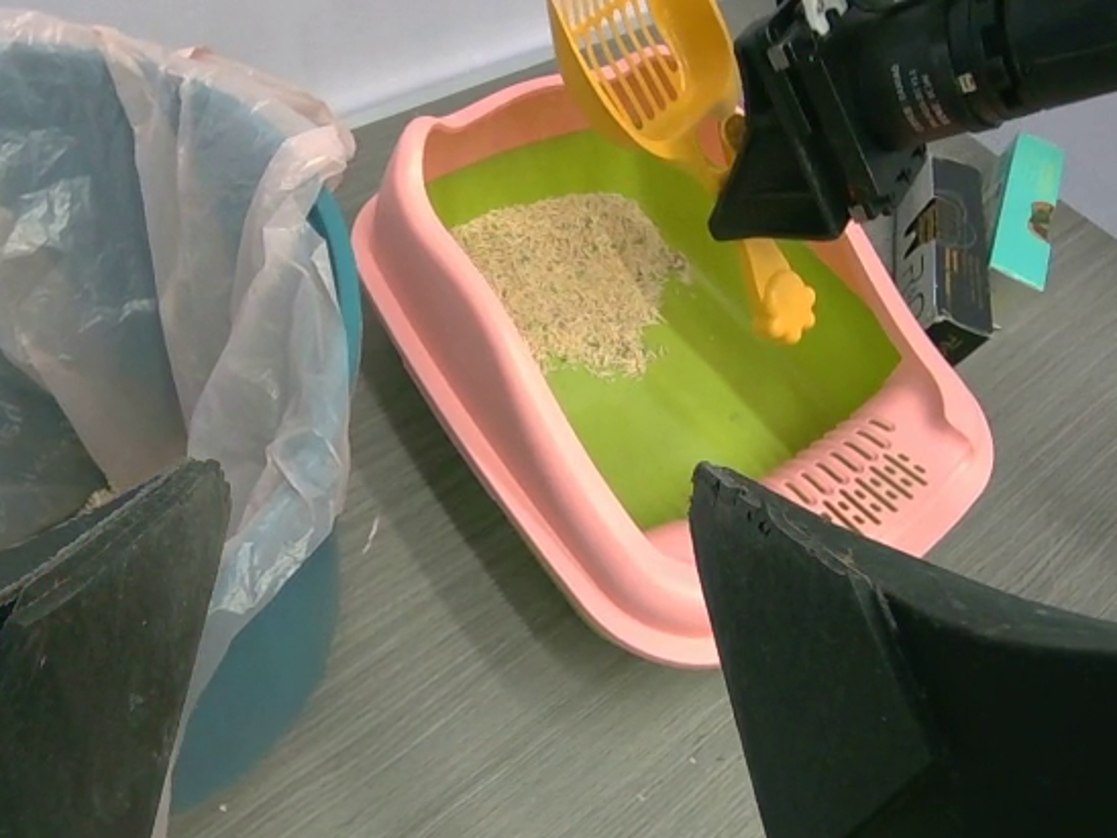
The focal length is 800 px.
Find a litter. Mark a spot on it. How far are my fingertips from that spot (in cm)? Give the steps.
Where the fingertips would meet: pixel (456, 481), depth ~ 14.9 cm
Litter: pixel (565, 268), depth ~ 58.8 cm
Forward = object depth - fingertip depth = 58.8 - 14.9 = 43.9 cm
Right of the fingertips ~ 7.0 cm
Down from the fingertips ~ -10.3 cm
Straight-line distance = sqrt(forward**2 + right**2 + down**2) = sqrt(43.9**2 + 7.0**2 + (-10.3)**2) = 45.6 cm
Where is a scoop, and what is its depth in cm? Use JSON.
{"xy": [636, 33], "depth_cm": 42.2}
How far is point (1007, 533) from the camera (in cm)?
50.7
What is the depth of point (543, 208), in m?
0.600
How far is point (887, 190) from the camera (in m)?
0.337
